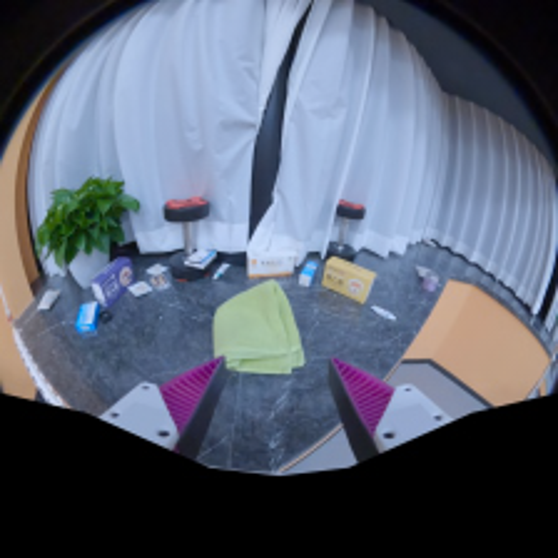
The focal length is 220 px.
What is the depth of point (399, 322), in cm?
62.8
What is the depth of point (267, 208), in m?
0.740
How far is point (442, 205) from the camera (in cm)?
142.5
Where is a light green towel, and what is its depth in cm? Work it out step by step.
Location: (257, 330)
Edges: (259, 285), (259, 372)
Size in pixels = 372 - 285 = 87 px
True size ≈ 20.0 cm
Depth = focal length × true size / size in pixels = 220 × 20.0 / 87 = 50.6 cm
